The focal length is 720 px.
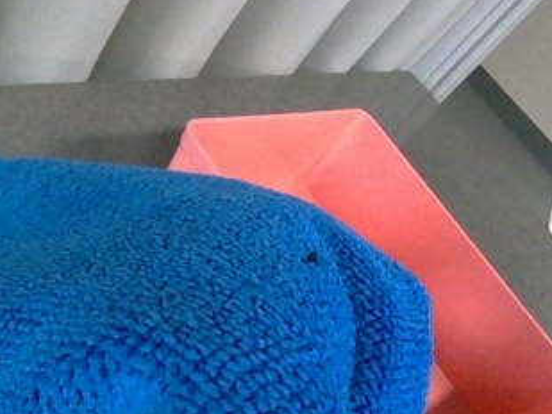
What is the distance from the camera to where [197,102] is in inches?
30.11

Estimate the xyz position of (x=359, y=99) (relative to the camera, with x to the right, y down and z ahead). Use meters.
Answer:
(0.114, -0.148, 1.024)

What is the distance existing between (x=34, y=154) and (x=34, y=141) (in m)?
0.016

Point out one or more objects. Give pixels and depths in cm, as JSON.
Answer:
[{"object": "towel", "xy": [88, 334], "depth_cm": 8.1}]

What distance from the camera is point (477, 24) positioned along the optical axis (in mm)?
1144

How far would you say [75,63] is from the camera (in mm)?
651

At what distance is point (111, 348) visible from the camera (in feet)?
0.254

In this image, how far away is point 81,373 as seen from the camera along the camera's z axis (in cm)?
7.8

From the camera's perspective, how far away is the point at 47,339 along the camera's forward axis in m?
0.086

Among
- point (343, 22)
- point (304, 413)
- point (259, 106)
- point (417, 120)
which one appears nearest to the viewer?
point (304, 413)

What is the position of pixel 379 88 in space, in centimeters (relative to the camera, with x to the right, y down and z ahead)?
(15.1, -17.4, 110.0)

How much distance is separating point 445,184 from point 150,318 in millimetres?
963

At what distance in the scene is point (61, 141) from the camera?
0.598 m

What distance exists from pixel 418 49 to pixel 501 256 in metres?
0.377

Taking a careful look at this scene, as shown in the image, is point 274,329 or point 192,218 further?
point 192,218

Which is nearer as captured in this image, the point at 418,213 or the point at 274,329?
the point at 274,329

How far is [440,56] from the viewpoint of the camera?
3.907ft

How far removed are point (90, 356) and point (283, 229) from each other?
0.118ft
